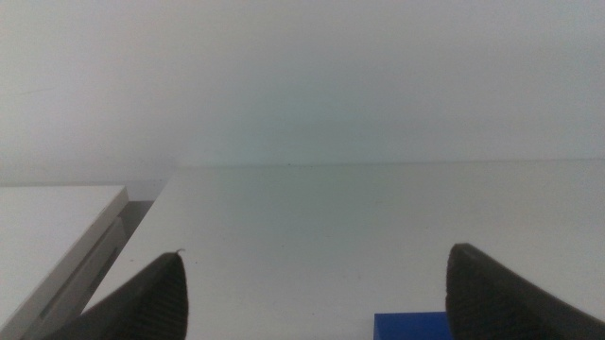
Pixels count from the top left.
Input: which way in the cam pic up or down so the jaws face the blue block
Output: down
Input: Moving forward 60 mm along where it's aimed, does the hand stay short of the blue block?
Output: yes
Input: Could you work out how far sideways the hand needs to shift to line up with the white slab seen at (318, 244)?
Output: right: 14 mm
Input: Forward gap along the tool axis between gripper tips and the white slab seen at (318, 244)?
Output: ~311 mm
